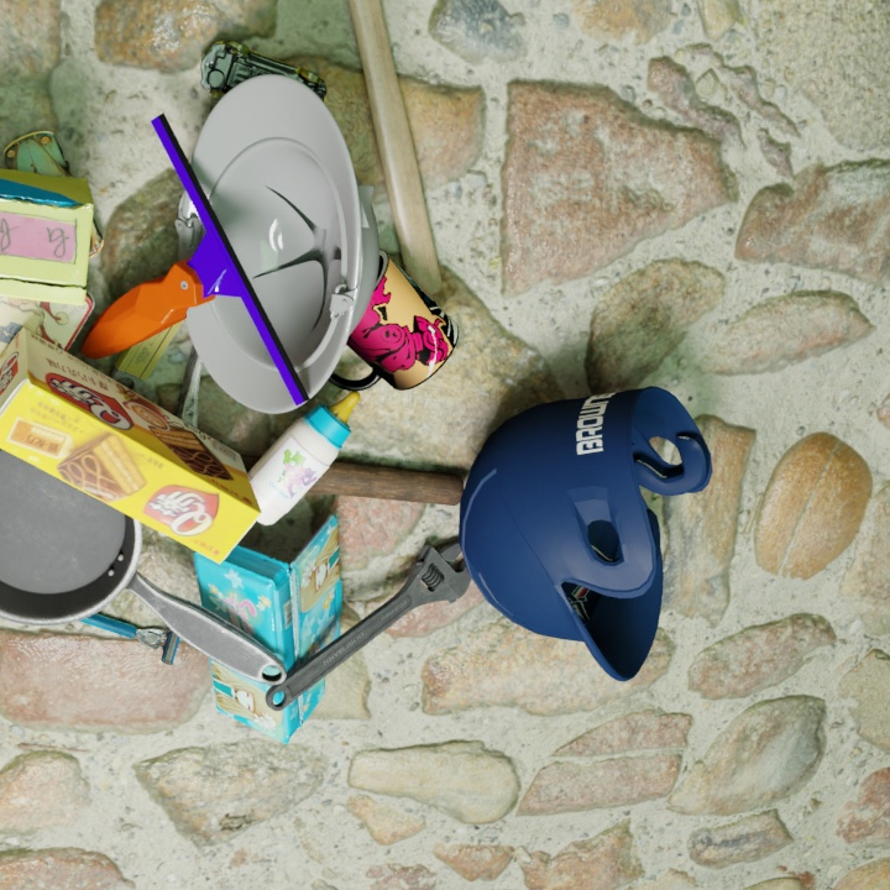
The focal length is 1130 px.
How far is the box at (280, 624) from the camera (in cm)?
112.6
